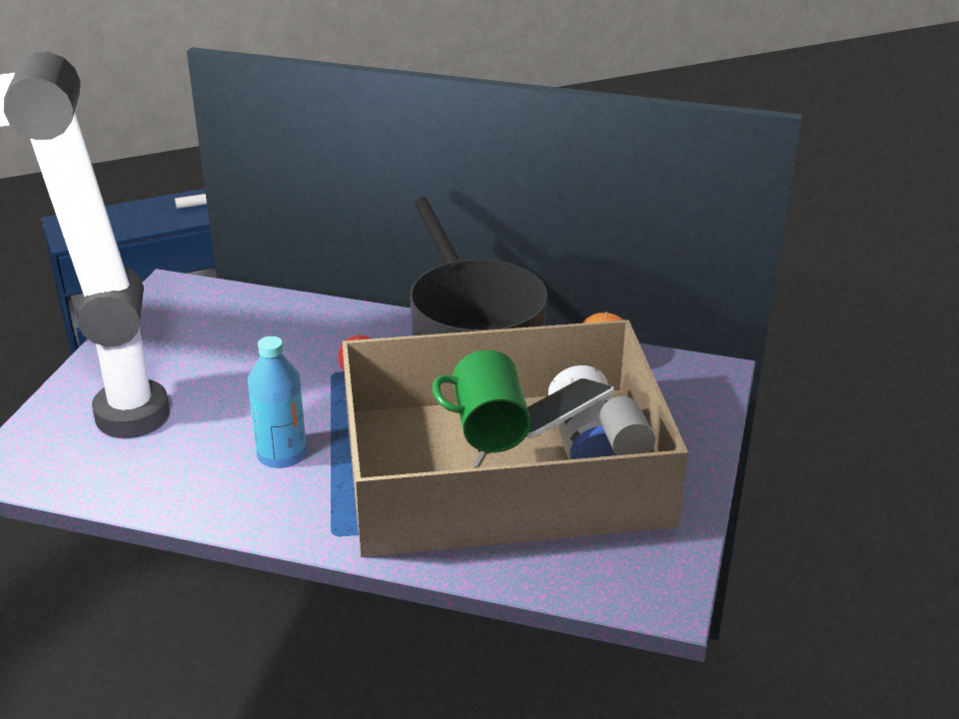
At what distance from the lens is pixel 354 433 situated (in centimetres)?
154.0

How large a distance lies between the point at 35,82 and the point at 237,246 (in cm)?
88.4

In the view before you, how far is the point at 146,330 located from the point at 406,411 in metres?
0.467

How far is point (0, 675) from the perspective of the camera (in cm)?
244.1

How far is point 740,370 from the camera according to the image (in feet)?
6.121

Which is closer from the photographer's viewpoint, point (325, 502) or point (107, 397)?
point (325, 502)

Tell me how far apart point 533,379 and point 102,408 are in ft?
1.968

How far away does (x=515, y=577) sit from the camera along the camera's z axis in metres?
1.505

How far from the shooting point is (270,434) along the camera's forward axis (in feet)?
5.388

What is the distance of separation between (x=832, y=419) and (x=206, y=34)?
8.093ft

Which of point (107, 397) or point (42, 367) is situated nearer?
point (107, 397)

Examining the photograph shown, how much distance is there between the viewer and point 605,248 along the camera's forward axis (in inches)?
82.85

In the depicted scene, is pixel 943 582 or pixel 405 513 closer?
pixel 405 513

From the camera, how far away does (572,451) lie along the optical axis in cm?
161.7

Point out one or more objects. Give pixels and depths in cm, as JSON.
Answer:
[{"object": "bottle", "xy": [277, 407], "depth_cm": 161.8}, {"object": "phone", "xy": [565, 404], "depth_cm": 161.5}]

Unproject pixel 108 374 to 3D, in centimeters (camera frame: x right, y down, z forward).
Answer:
(-50.0, 2.1, 169.2)

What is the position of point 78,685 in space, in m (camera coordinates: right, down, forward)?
(-0.774, 0.629, 2.422)

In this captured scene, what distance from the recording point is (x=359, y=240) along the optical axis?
7.320 ft
